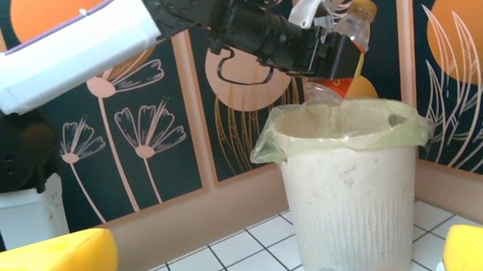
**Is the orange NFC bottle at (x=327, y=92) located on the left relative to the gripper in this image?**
No.

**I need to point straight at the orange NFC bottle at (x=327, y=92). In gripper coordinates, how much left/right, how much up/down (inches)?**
right: 2.8; down: 3.7

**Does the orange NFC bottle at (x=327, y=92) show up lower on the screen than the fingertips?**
No.

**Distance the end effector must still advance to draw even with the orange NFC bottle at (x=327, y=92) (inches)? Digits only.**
14.1

